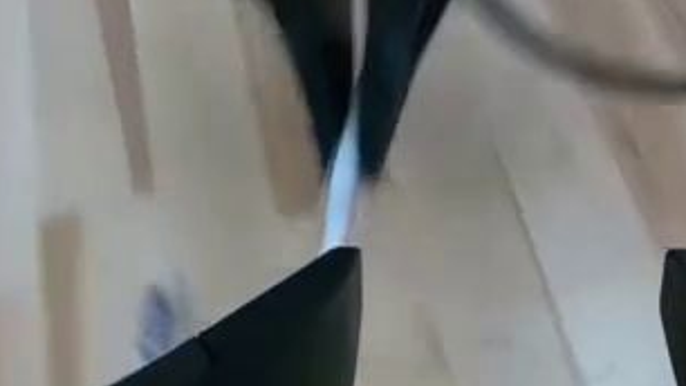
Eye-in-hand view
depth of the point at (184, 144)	12 inches
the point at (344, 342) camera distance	4 inches
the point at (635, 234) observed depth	10 inches
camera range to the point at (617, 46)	12 inches
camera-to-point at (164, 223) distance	11 inches
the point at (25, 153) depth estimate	12 inches
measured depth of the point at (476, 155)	11 inches
